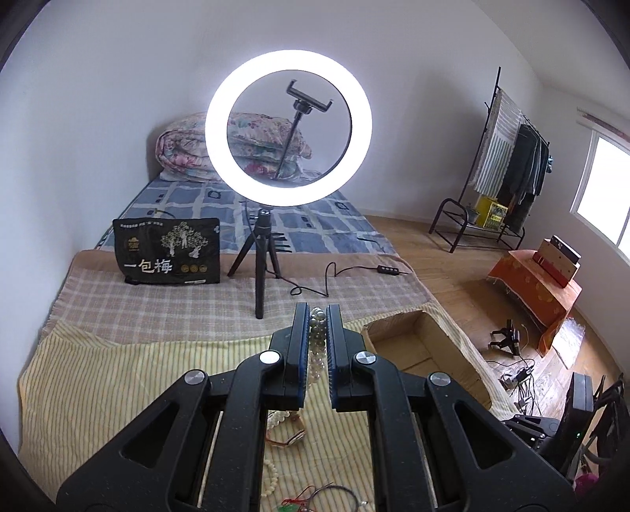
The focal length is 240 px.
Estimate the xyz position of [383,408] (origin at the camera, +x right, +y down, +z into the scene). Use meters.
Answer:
(0.019, 0.044, 0.055)

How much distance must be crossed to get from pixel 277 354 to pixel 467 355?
56.0 centimetres

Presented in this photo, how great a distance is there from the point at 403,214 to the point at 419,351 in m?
1.83

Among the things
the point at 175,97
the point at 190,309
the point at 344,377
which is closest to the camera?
the point at 344,377

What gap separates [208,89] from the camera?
1119mm

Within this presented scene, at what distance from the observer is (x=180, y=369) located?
302mm

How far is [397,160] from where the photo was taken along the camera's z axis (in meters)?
1.77

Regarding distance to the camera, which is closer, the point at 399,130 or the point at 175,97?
the point at 175,97

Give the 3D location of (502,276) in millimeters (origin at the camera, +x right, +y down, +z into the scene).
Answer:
(1331, 197, 1349)

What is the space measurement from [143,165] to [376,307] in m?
1.05

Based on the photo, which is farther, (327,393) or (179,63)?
(179,63)

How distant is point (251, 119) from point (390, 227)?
1.35 metres

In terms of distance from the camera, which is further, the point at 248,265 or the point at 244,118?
the point at 244,118

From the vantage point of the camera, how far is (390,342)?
0.45 metres

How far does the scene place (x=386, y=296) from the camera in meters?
0.58

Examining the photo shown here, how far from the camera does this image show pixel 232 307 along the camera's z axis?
44.9 centimetres

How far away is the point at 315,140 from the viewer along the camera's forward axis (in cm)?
153.2

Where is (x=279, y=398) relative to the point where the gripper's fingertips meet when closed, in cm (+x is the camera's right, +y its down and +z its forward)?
(-1.1, 1.2, -6.5)

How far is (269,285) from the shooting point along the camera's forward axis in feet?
1.73

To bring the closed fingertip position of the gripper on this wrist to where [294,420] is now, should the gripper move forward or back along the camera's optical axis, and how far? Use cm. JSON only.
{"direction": "forward", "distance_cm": 15.0}

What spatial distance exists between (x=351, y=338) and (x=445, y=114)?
2.19 m

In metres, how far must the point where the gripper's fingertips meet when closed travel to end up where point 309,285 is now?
0.43

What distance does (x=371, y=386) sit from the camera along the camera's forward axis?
6.9cm

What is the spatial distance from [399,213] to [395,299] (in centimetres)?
165.0

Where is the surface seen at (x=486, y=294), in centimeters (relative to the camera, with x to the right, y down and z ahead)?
(116.3, 31.0, 134.0)

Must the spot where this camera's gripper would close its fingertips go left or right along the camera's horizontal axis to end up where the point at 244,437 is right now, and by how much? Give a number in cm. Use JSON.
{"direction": "left", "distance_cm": 1.7}

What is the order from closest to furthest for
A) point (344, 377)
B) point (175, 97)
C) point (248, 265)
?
point (344, 377) < point (248, 265) < point (175, 97)
